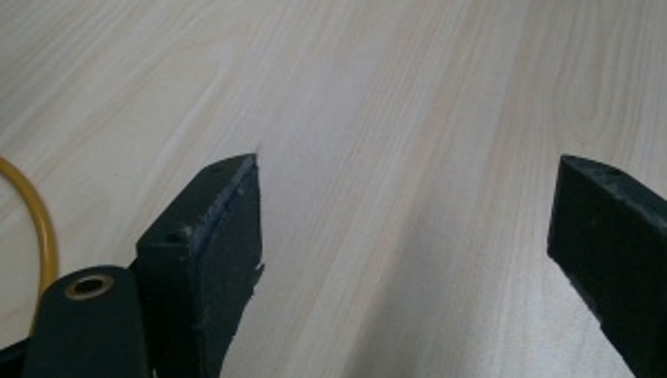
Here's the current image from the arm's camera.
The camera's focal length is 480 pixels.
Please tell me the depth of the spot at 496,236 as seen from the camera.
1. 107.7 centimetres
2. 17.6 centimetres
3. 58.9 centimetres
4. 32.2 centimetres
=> 2
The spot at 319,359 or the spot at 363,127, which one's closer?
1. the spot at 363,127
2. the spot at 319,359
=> 2
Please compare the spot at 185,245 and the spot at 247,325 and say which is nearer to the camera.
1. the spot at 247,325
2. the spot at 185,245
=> 2
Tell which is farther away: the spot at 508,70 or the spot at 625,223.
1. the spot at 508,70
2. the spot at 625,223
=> 1
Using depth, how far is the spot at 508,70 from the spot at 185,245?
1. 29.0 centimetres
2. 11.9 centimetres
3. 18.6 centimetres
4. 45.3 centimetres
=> 3
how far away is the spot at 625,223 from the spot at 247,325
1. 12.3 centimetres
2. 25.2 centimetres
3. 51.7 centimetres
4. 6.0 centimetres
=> 1
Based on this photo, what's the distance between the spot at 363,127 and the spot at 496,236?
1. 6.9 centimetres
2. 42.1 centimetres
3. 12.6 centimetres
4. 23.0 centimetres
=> 1
